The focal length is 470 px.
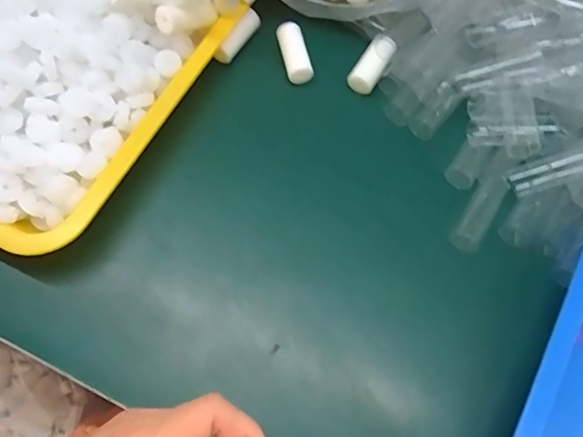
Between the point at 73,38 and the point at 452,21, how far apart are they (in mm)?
280

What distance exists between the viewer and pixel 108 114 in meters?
0.344

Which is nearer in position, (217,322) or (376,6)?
(217,322)

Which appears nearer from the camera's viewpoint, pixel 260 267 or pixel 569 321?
pixel 569 321

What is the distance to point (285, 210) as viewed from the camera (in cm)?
36.1

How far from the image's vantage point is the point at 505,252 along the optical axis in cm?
33.1

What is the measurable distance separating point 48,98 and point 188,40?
0.371 ft

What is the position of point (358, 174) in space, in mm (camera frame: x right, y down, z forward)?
(52, -34, 370)

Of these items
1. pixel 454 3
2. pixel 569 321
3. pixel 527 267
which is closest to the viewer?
pixel 569 321

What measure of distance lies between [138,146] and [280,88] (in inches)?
5.15

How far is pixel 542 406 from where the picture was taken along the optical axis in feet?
0.878

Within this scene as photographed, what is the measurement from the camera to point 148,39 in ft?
1.230

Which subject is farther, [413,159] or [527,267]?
[413,159]

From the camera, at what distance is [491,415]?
29.4cm

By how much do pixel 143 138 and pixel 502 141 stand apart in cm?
26.1

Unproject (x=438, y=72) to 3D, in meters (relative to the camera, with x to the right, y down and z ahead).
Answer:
(0.113, -0.112, 0.365)

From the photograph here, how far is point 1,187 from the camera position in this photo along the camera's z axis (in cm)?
31.6

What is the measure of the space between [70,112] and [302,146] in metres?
0.172

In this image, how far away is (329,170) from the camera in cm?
37.3

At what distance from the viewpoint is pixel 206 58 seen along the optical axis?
37.1cm

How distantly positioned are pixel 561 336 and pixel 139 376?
267 millimetres

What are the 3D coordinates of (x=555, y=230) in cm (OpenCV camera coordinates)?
(18.6, 0.8, 33.3)

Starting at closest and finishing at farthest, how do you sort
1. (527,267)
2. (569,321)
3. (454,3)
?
(569,321)
(527,267)
(454,3)
